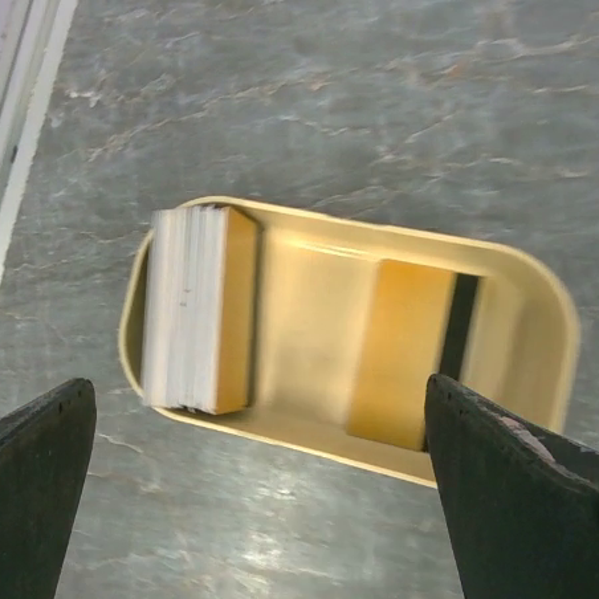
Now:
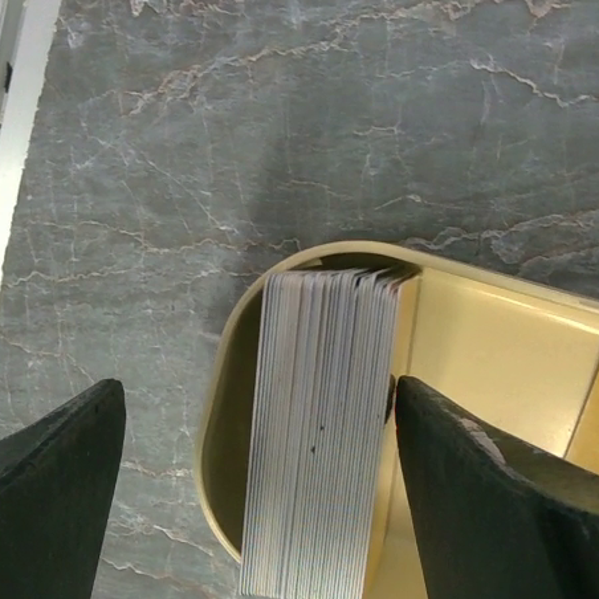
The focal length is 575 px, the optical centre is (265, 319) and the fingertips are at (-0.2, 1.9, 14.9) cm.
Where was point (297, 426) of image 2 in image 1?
[172, 291]
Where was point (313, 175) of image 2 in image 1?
[196, 186]
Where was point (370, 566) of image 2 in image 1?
[224, 386]
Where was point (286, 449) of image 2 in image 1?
[167, 305]
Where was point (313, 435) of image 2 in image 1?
[182, 295]
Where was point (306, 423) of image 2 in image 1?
[178, 288]
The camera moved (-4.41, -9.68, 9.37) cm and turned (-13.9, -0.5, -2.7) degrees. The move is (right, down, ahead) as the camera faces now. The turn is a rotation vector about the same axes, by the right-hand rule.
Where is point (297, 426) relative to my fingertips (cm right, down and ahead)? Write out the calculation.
Same point in image 1: (172, 291)
Lens distortion: small
Without the rotation = (172, 291) rotated by (13.9, 0.5, 2.7) degrees = (178, 142)
Disparity in y = 142 − 426 = -284 px
Pixels from centre = 142 − 319 = -177 px
Depth = (focal length × move down − pixels from centre × move ahead) / disparity = (575 × (-9.68) − (-177) × 9.37) / (-284) = (-5566 − (-1658.49)) / (-284) = -3907.51 / (-284) = 13.8 cm
Right of the camera = (x − centre x) × depth / focal length = (297 − 265) × 13.8 / 575 = 0.8 cm
Down from the camera = (y − centre y) × depth / focal length = (426 − 319) × 13.8 / 575 = 2.6 cm
From the fingertips = (right, down, depth) − fingertips = (0.8, 2.6, 13.8) − (-0.2, 1.9, 14.9) = (1.0, 0.7, -1.1) cm
Is that point where the fingertips would close? yes
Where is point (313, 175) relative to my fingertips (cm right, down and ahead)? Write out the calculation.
Same point in image 1: (196, 186)
Lens distortion: small
Without the rotation = (196, 186) rotated by (13.9, 0.5, 2.7) degrees = (205, 24)
Disparity in y = 24 − 175 = -151 px
Pixels from centre = 24 − 319 = -295 px
Depth = (focal length × move down − pixels from centre × move ahead) / disparity = (575 × (-9.68) − (-295) × 9.37) / (-151) = (-5566 − (-2764.15)) / (-151) = -2801.85 / (-151) = 18.6 cm
Right of the camera = (x − centre x) × depth / focal length = (313 − 265) × 18.6 / 575 = 1.6 cm
Down from the camera = (y − centre y) × depth / focal length = (175 − 319) × 18.6 / 575 = -4.7 cm
From the fingertips = (right, down, depth) − fingertips = (1.6, -4.7, 18.6) − (-0.2, 1.9, 14.9) = (1.8, -6.6, 3.7) cm
Is that point where the fingertips would close? no
